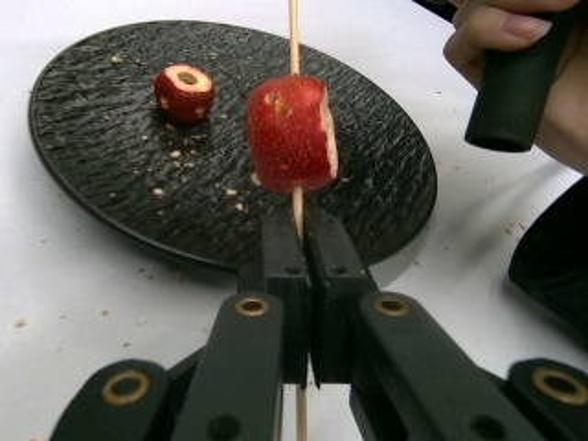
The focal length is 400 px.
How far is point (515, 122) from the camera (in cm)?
14.4
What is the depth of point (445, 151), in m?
0.28
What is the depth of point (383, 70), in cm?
34.5
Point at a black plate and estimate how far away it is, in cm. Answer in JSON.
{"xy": [107, 142], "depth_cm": 18.4}
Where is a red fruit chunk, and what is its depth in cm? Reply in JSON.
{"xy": [293, 151], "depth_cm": 8.4}
